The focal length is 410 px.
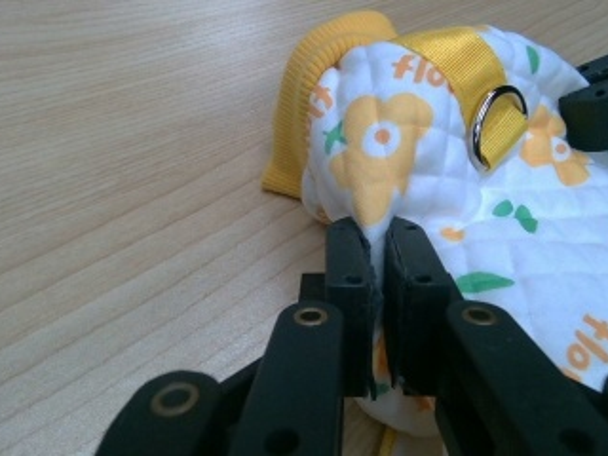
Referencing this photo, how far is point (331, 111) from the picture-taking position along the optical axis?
94mm

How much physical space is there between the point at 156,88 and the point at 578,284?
16.1 centimetres

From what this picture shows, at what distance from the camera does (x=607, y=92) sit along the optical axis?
12.4 cm

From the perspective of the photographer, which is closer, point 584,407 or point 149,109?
point 584,407

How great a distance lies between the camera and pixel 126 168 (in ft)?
0.488

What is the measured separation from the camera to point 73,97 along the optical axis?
0.528ft

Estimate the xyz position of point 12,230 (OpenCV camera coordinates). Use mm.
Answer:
(-89, 1, 132)

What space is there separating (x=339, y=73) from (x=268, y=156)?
67 millimetres

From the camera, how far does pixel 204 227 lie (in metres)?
0.141

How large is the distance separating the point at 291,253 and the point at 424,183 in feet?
0.204

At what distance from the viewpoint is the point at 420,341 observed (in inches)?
2.90

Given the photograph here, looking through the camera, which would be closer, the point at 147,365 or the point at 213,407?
the point at 213,407

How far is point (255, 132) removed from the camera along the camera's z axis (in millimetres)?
166

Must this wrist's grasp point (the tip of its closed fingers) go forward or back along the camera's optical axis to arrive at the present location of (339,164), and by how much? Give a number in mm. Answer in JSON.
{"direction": "back", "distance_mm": 23}

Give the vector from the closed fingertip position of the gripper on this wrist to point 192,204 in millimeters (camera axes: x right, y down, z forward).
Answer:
(-55, -16, 33)

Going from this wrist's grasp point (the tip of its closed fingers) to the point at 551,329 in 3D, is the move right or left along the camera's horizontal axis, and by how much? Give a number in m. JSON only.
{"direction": "right", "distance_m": 0.031}

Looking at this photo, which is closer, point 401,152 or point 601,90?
point 401,152

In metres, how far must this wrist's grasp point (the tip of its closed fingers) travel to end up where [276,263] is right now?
0.037

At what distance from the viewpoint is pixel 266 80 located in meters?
0.182

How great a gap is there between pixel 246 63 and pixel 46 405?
0.147 meters

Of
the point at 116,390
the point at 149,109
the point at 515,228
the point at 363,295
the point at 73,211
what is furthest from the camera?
the point at 149,109

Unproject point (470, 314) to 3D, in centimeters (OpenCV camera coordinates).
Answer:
(2.8, 1.5, 6.8)

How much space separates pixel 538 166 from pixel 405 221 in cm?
4.9

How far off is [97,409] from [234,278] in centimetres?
5.0

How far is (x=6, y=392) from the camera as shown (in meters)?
0.110

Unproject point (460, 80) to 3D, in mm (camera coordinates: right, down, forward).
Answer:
(36, -34, 92)

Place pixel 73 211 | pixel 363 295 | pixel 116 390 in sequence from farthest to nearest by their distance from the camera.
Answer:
pixel 73 211 → pixel 116 390 → pixel 363 295
